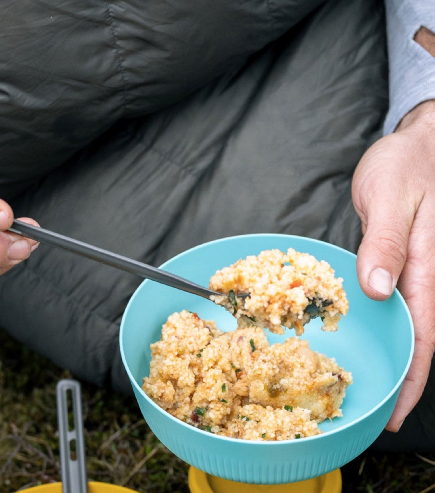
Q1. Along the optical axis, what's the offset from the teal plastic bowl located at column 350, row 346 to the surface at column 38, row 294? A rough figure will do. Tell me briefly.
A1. My estimate is 8 centimeters.

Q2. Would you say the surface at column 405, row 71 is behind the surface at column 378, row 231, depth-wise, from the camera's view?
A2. yep

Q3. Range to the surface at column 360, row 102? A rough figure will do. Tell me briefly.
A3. About 56 centimeters.

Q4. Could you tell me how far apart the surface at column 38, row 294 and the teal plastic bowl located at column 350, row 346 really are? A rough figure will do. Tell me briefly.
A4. The distance is about 21 centimeters.

